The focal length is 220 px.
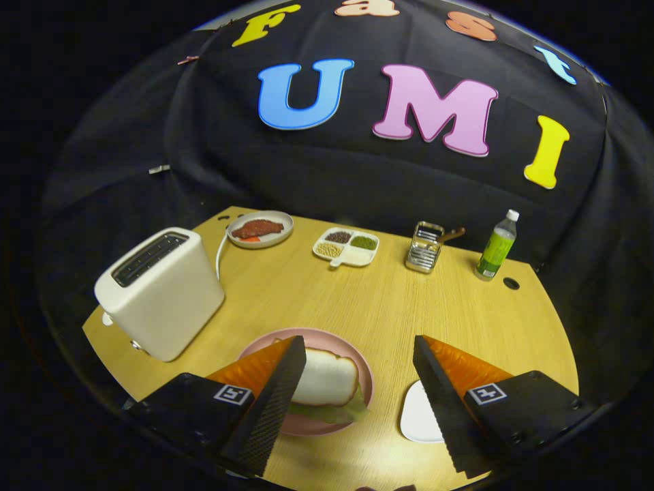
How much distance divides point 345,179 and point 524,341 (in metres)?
0.702

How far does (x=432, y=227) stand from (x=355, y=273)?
242mm

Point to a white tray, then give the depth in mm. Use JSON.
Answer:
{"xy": [418, 416], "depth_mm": 204}

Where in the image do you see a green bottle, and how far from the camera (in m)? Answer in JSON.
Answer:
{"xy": [496, 247], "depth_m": 0.410}

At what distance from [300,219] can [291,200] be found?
100mm

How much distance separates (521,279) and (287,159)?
0.848 metres

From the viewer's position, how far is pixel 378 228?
0.735 metres

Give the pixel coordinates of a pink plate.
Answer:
[358, 361]

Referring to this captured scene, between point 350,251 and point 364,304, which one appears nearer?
point 364,304

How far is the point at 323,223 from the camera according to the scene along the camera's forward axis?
2.392ft

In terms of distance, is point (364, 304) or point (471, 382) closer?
point (471, 382)

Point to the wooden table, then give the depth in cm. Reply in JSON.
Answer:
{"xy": [358, 300], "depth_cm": 43.1}

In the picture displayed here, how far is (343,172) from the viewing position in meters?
0.663

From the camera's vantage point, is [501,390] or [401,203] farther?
[401,203]

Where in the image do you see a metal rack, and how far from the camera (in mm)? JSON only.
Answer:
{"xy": [425, 247], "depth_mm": 504}

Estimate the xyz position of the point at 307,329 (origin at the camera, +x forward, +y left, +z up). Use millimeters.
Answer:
(331, 35, -151)

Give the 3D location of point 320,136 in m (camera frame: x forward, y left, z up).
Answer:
(0.618, 0.034, 0.388)

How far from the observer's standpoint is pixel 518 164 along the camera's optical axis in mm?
448

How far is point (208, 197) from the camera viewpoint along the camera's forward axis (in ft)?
2.979

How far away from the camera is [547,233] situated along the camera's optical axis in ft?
1.691

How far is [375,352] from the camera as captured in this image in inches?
12.57

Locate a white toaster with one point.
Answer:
[161, 293]

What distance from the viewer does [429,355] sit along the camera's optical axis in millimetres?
102
